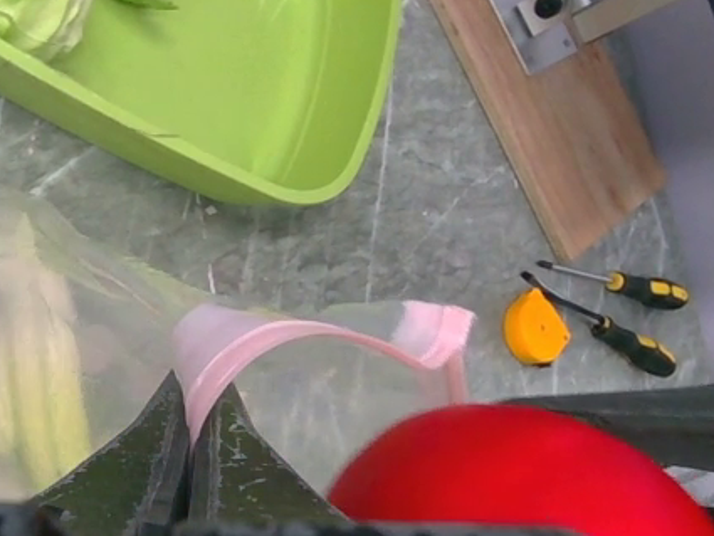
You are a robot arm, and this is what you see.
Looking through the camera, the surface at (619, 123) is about 0.833 m away.
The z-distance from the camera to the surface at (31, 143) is 0.417 m.
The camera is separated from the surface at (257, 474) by 0.087 m.
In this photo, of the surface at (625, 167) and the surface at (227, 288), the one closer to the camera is the surface at (227, 288).
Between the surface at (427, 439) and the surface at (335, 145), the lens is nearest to the surface at (427, 439).
